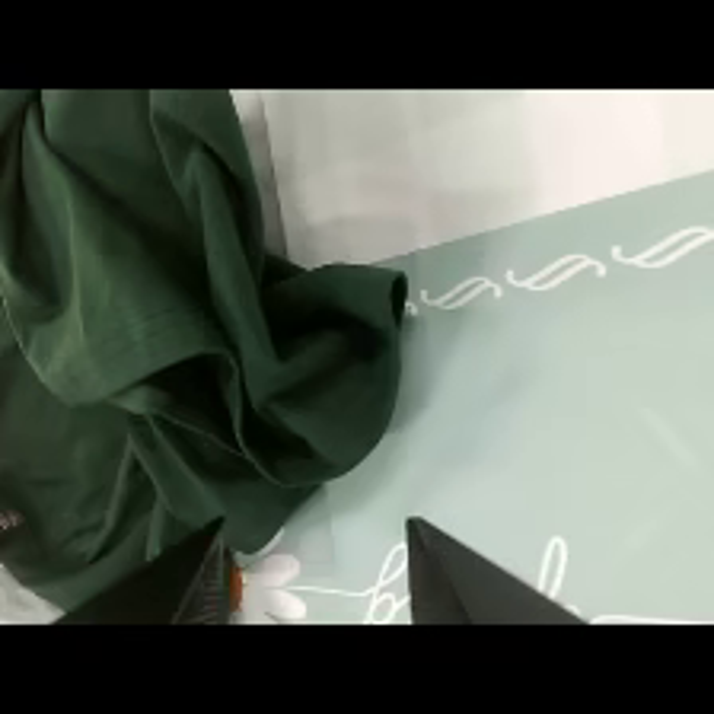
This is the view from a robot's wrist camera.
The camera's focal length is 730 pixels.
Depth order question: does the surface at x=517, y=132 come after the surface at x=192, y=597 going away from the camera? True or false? True
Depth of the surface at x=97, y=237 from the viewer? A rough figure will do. That's 0.29 m.
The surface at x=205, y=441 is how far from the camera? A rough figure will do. 0.32 m from the camera.
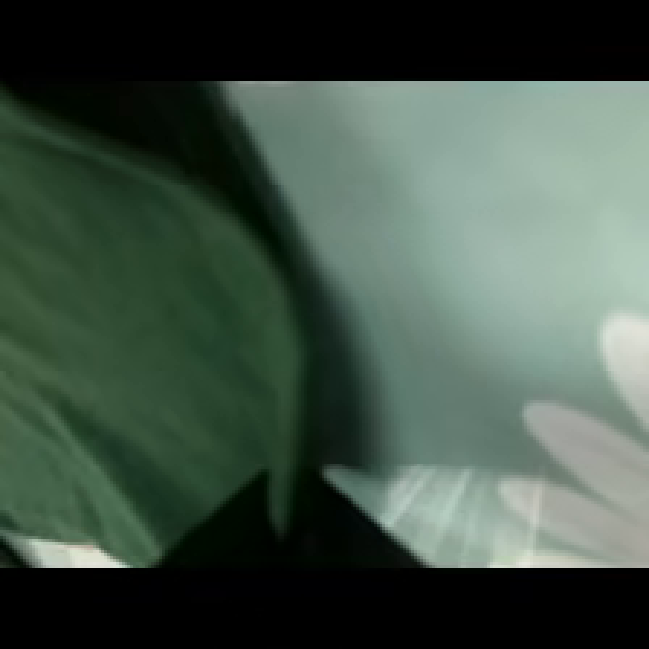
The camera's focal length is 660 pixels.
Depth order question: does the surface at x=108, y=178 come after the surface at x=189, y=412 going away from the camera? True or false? False
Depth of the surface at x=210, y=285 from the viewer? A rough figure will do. That's 0.14 m.
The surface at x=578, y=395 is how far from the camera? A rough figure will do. 0.12 m from the camera.
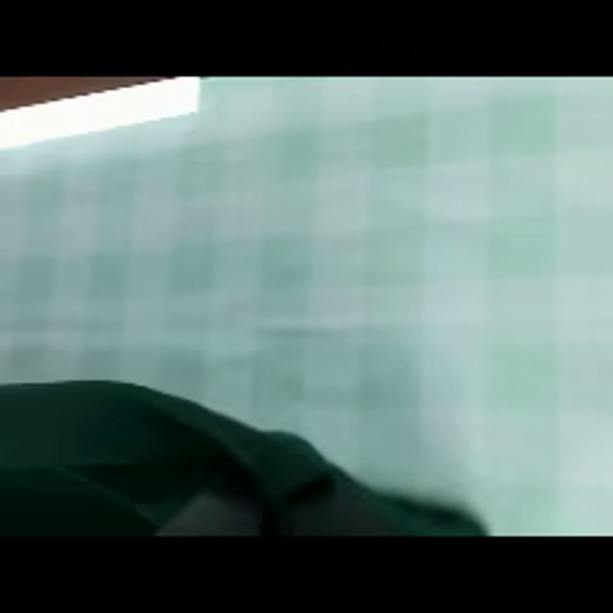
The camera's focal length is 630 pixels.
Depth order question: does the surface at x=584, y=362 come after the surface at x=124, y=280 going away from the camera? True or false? False
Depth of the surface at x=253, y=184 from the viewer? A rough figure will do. That's 0.47 m.
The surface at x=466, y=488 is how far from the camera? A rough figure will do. 0.37 m from the camera.
